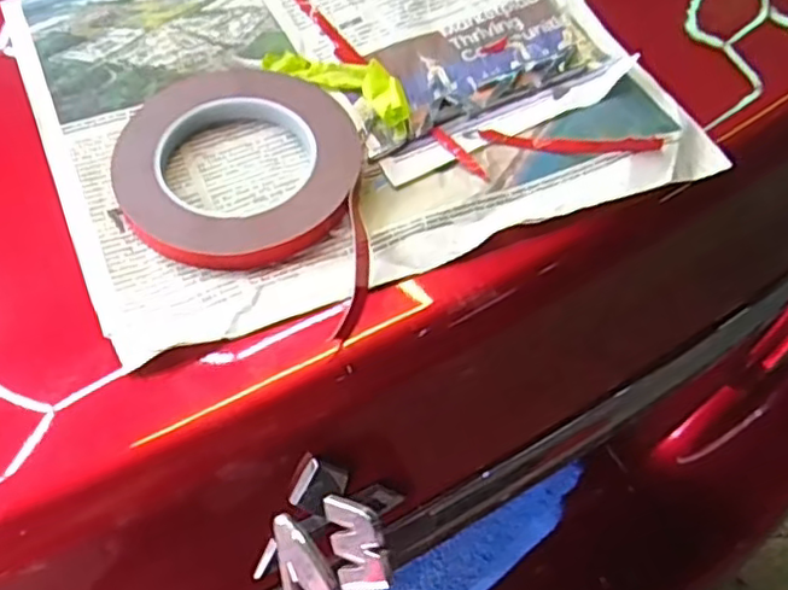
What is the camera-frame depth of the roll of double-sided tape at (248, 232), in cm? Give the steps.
Edges: (111, 168), (363, 168)
Real size across the line of sight ~ 12.7 cm
Apparent size = 363 - 111 = 252 px
Focal length ~ 760 px
Depth = focal length * real size / apparent size = 760 * 12.7 / 252 = 38.3 cm
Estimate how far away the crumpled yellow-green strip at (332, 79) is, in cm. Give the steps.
Edges: (265, 55), (410, 128)
Real size across the line of sight ~ 8.7 cm
Apparent size = sqrt((410 - 265)**2 + (128 - 55)**2) = 162 px
Depth = focal length * real size / apparent size = 760 * 8.7 / 162 = 40.8 cm
